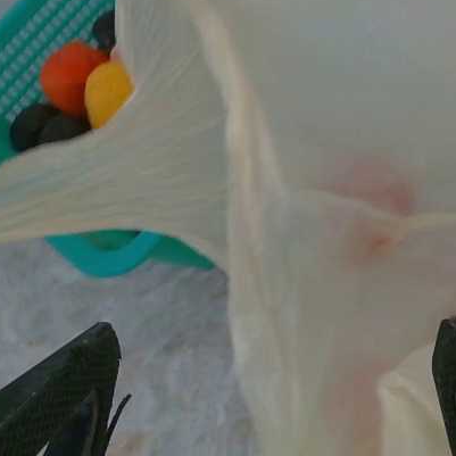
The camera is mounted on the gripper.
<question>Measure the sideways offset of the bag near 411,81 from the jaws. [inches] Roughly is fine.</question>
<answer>Roughly 3in right.</answer>
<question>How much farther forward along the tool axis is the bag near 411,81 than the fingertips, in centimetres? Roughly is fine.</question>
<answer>19cm ahead.</answer>
